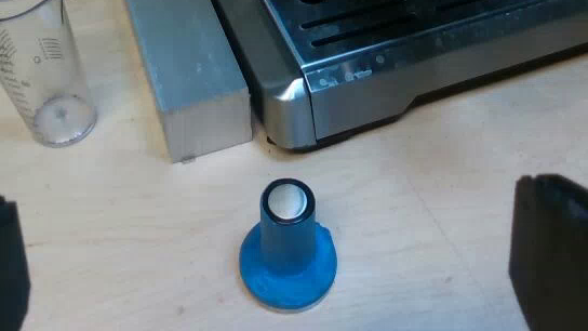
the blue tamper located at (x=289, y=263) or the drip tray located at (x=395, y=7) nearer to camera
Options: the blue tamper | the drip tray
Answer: the blue tamper
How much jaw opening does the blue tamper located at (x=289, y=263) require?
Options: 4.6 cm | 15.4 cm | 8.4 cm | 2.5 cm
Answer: 4.6 cm
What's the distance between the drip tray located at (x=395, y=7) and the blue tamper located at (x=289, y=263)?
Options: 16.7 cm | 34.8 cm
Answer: 16.7 cm
